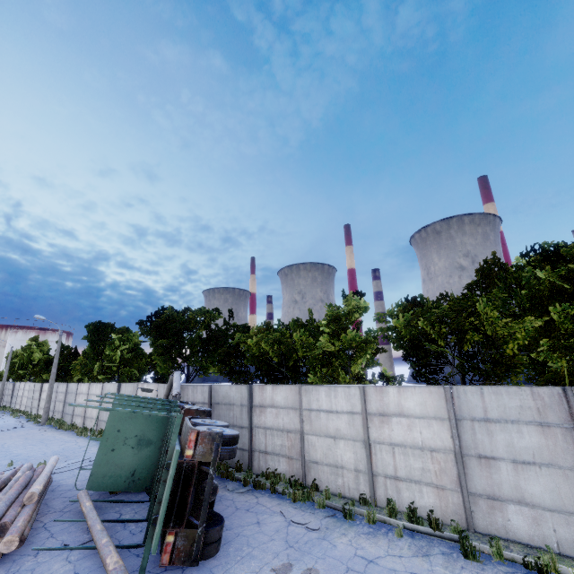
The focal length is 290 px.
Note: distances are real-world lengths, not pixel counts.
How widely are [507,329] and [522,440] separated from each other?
3.65m

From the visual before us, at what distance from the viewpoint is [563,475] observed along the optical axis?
23.1 ft

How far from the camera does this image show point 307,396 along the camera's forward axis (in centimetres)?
1169

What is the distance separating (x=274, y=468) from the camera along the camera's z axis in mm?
12023

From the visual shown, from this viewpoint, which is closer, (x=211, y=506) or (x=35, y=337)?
(x=211, y=506)

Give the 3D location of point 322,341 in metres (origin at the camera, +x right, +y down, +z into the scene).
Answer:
(1.73, 2.66, 14.05)

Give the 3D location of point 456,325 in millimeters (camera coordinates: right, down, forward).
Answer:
(6852, 1537, 11570)

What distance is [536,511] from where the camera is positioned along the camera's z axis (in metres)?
7.15

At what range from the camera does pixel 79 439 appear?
20.5 meters

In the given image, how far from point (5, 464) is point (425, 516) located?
2025cm

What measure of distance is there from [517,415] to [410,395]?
2.74m

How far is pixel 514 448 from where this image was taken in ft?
25.3

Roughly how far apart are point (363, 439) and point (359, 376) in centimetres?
443

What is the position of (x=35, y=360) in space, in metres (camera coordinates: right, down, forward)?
(-41.53, 12.21, 47.38)

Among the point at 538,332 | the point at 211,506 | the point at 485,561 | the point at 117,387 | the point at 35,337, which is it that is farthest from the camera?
the point at 35,337

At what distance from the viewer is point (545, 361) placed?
1056 cm

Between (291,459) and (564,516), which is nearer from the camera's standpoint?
(564,516)

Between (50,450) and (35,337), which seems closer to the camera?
(50,450)

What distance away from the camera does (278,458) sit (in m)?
12.0

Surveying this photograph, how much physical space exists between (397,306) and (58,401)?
3462 centimetres

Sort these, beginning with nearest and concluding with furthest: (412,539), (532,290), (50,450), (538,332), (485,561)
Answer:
(485,561) → (412,539) → (538,332) → (532,290) → (50,450)

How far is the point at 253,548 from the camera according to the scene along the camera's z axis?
7.34m

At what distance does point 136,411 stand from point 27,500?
5513mm
